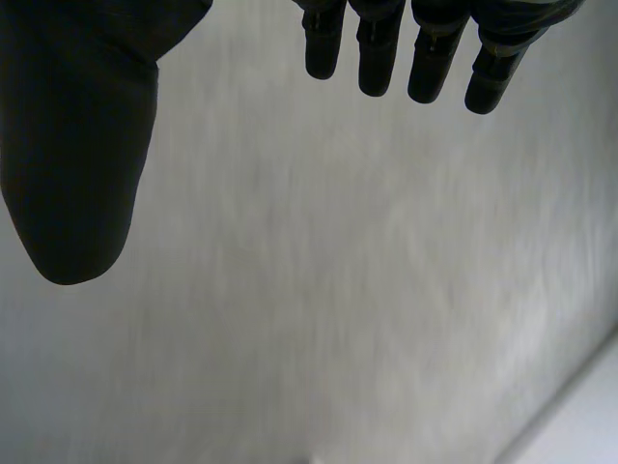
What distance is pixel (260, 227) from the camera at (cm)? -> Measured from the camera, pixel (260, 227) is 72.1cm away.
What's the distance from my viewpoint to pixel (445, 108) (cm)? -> Pixel (445, 108) sits 83.0cm from the camera.
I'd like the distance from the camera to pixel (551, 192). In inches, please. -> Seen from the camera, pixel (551, 192) lies at a depth of 45.8in.
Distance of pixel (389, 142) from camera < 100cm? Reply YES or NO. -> YES.
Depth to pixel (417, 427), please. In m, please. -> The distance between the lens and pixel (417, 427) is 1.317m.
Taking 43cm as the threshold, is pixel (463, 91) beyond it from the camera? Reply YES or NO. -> YES.
